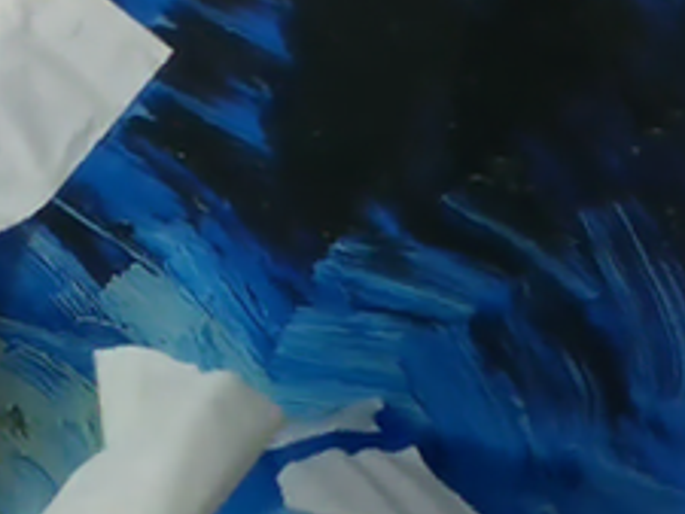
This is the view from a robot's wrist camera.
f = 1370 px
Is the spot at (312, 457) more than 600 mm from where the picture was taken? No
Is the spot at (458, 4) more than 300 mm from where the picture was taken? Yes
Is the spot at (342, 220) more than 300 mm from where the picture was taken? Yes
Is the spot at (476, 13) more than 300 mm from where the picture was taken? Yes
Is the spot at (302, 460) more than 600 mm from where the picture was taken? No
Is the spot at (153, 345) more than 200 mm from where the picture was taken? Yes
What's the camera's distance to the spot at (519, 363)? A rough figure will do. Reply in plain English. It's 493 mm away.
